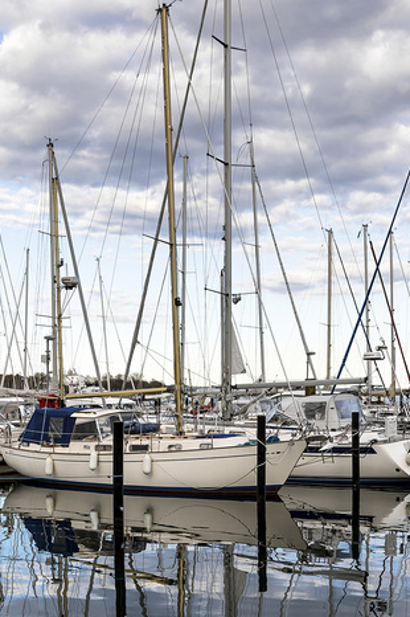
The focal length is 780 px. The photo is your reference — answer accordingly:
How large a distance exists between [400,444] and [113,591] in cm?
1534

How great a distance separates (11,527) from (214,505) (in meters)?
6.10

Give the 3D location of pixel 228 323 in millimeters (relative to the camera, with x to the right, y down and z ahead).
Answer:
(653, 508, 21868)

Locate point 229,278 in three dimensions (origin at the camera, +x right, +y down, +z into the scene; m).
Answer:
(0.70, -0.72, 22.19)

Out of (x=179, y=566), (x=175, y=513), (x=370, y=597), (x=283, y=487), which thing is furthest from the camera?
(x=283, y=487)

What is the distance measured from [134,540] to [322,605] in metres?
6.77

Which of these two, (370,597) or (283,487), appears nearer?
(370,597)

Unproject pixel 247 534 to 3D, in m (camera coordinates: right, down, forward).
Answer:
(0.97, 5.14, 17.20)

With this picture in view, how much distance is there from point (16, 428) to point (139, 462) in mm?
14247

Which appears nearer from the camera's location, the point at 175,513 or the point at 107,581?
the point at 107,581

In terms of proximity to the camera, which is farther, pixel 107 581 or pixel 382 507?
pixel 382 507

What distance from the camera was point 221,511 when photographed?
21.0 meters

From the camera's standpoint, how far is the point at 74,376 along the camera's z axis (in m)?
39.0

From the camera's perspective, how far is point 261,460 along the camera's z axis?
18.2 metres

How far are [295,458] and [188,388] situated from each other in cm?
772

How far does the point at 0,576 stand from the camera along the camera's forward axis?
1312cm

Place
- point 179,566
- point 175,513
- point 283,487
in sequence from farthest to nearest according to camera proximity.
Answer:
point 283,487
point 175,513
point 179,566

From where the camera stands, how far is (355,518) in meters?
18.7

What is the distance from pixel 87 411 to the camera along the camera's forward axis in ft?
84.0

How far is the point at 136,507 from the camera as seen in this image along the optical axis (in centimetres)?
2255

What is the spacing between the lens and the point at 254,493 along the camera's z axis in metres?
22.4

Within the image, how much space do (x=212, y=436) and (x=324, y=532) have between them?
5.52 metres

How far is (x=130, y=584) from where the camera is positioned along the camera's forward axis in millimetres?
12198
